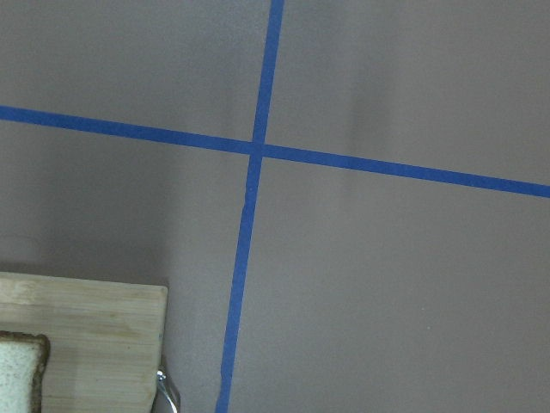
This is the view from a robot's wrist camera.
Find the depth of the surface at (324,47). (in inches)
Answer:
12.4 in.
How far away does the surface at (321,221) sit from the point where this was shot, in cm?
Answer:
32.2 cm.
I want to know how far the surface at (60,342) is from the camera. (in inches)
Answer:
11.4 in.
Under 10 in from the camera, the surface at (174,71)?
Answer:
Nope.
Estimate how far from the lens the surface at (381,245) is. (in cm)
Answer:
32.8 cm.
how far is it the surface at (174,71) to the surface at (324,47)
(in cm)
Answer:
11.8 cm.
